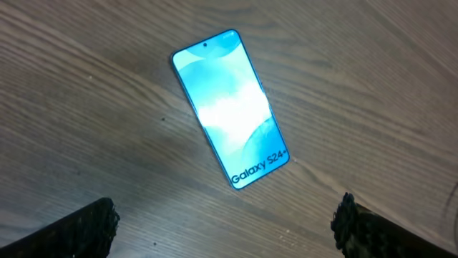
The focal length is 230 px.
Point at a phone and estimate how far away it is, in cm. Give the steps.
Location: (212, 64)
Opposite edges: (202, 41), (261, 176)
Apparent span = √((261 - 202)² + (176 - 41)²) = 147 px
Actual span ≈ 15.4 cm
Depth = focal length × actual span / apparent span = 230 × 15.4 / 147 = 24.1 cm
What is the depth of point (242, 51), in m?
0.237
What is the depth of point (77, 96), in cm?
21.2
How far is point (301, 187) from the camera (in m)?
0.282
